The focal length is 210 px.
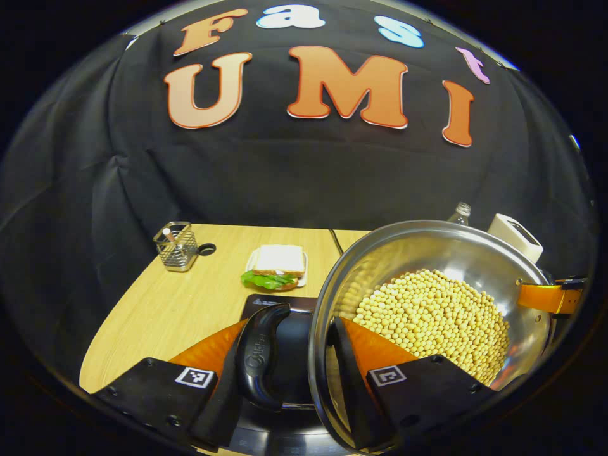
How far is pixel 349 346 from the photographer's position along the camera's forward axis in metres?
0.090

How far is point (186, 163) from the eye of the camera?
474 millimetres

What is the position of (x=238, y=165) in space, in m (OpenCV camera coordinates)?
(-0.173, -0.190, 0.491)

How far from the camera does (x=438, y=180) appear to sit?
50.0 centimetres

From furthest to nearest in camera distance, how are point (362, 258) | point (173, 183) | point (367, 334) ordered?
point (173, 183) > point (362, 258) > point (367, 334)

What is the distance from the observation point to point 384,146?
0.441 metres

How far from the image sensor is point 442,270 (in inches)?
8.35

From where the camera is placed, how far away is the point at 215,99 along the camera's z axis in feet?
1.166

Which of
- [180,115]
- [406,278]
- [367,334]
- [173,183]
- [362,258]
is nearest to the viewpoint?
[367,334]

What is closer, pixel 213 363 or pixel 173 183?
pixel 213 363

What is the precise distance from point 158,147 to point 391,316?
26.79 inches

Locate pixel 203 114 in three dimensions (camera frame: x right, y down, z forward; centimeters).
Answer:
(-24.6, -32.9, 38.1)

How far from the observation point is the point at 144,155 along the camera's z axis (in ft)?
1.419

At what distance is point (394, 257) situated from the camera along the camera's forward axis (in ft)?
0.649

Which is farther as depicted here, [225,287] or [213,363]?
[225,287]

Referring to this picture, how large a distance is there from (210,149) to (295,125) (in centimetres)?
23.2

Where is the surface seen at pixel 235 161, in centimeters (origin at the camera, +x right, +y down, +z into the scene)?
(-17.7, -20.0, 48.2)

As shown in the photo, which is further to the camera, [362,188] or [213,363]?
[362,188]

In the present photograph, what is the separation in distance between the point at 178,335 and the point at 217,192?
45.9 centimetres

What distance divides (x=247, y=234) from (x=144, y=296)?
0.349 m

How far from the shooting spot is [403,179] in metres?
0.512

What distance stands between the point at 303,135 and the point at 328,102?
115 millimetres

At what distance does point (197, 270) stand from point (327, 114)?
51.8 cm
